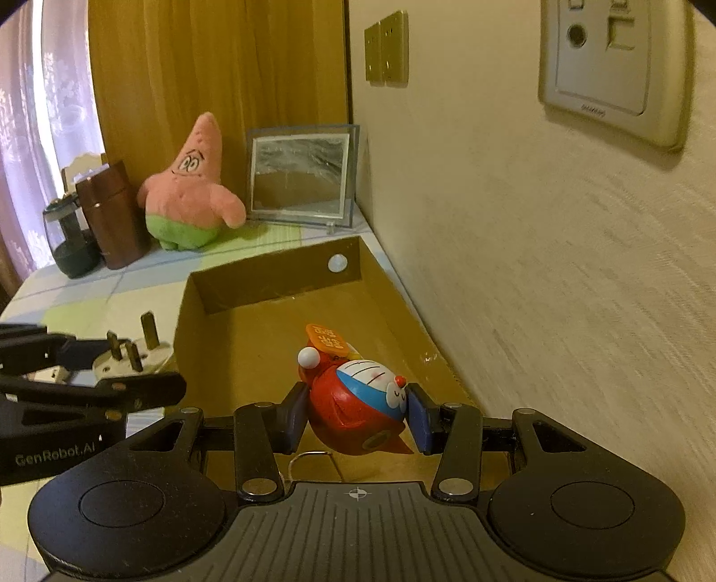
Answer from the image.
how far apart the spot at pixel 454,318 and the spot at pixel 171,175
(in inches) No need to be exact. 20 inches
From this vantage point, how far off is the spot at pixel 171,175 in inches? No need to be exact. 19 inches
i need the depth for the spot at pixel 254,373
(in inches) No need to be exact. 13 inches
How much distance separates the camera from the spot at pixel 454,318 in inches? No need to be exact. 12 inches
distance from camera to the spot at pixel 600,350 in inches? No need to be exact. 5 inches
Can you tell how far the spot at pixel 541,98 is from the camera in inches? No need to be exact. 5 inches
